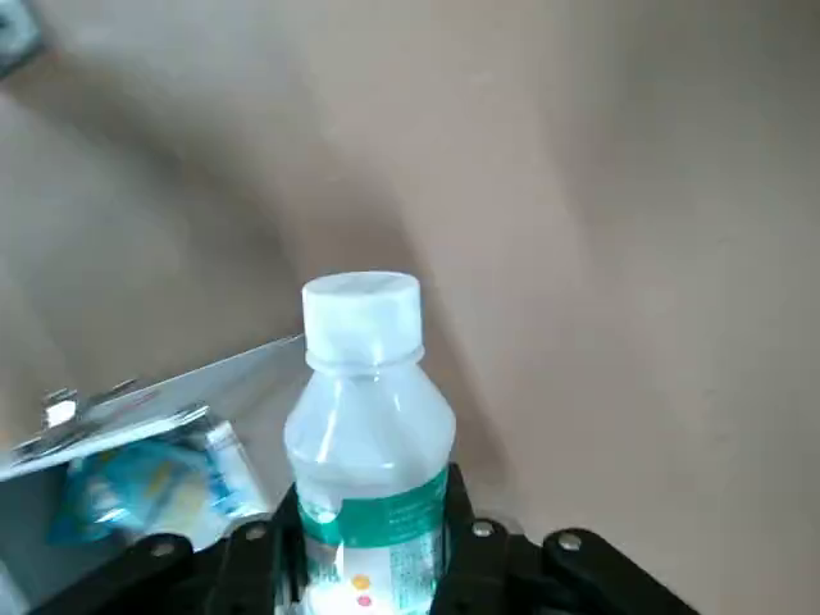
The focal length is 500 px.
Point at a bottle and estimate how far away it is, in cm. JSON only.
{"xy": [372, 426], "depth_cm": 11.5}
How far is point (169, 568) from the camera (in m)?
0.098
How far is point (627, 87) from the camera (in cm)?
23.7
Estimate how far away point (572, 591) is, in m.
0.094
